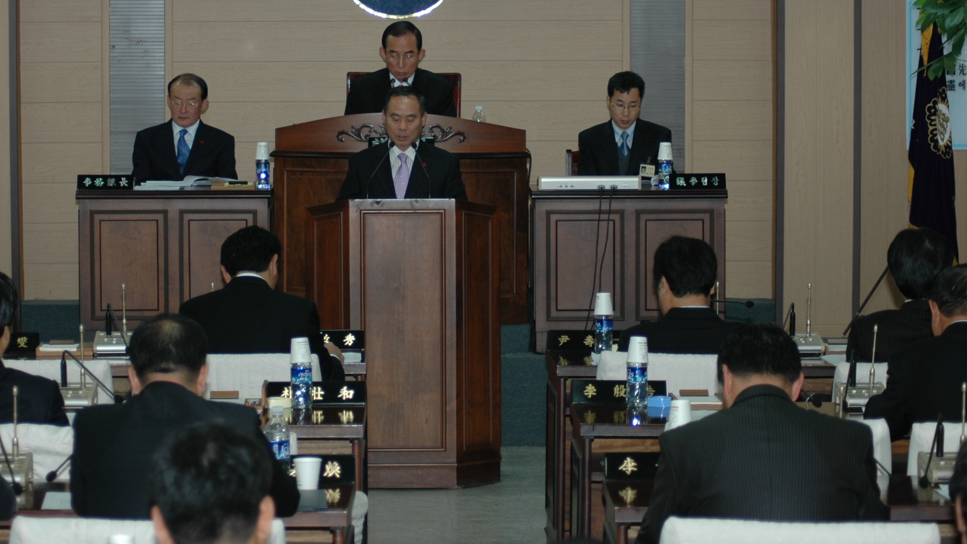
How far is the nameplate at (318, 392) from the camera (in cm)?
1006.0
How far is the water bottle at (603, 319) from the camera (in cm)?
1170.0
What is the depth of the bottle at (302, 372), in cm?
993.8
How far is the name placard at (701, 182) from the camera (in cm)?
1506.9
